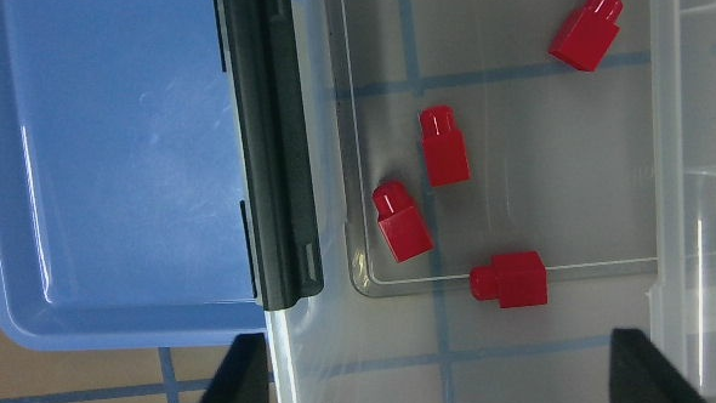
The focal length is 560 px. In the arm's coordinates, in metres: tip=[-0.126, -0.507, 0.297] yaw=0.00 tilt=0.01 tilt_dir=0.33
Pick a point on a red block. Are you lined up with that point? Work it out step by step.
Red block: at (584, 40)
Spot straight below the gripper: (406, 171)
Error right in the image: about 0.128 m
Error up in the image: about 0.099 m
Image right, in the arm's axes = (cos(yaw), sin(yaw)) = (cos(0.00), sin(0.00)) = (1.000, 0.000)
Image up, in the arm's axes = (-sin(yaw), cos(yaw)) = (0.000, 1.000)
Move = error right * image right + error up * image up = 0.128 * (1.000, 0.000) + 0.099 * (0.000, 1.000) = (0.128, 0.099) m
New position = tip + move = (-0.126, -0.507) + (0.128, 0.099) = (0.002, -0.408) m
Distance to move = sqrt(0.128^2 + 0.099^2) = 0.162 m
Lined up (within 0.02 m)? 0.162 >= 0.02, so no
